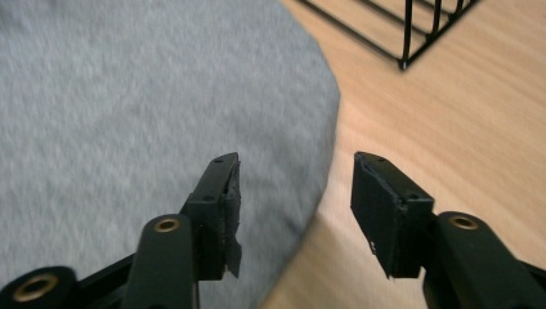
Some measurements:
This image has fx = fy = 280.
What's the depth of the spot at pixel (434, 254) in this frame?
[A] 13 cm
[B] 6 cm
B
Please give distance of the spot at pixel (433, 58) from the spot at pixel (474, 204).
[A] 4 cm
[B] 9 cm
B
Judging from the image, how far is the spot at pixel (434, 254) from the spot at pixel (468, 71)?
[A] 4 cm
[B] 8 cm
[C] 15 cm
C
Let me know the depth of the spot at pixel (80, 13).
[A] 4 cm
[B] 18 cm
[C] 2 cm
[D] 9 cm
B
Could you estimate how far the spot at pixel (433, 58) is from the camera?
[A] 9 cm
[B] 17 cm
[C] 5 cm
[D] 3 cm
B
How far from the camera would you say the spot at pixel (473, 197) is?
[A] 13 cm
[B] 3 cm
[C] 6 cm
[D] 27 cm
A
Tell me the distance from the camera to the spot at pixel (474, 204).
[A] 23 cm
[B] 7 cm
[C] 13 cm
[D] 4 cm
C
